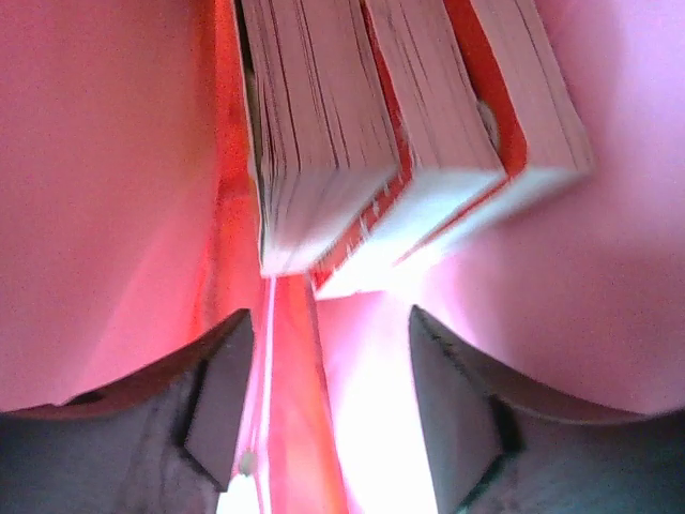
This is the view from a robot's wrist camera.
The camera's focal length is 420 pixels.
camera proximity point (x=101, y=409) vs point (x=215, y=474):
point (x=101, y=409)
point (x=146, y=459) depth value:
2.5 in
point (x=181, y=380) distance from viewpoint:
3.3 in
camera-to-point (x=191, y=452) distance:
3.3 in
